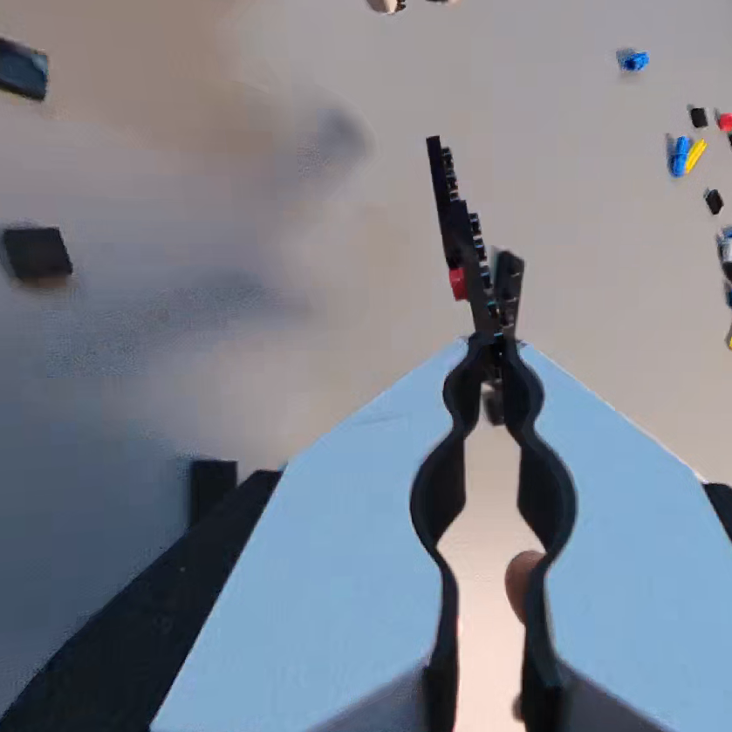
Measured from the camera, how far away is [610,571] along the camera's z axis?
7.6 centimetres

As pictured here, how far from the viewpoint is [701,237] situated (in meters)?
0.27

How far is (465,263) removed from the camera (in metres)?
0.14

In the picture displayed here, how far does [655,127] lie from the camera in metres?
0.27

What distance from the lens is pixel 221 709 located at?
0.07m

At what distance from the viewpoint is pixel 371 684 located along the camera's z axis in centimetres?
6.7

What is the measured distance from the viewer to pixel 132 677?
7.3 cm

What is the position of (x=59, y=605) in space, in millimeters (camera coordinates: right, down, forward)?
(-48, 40, 126)

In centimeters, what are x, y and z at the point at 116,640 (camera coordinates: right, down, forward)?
(-2.4, 2.9, 7.7)

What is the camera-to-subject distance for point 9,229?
0.13 m

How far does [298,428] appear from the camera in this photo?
0.511 feet
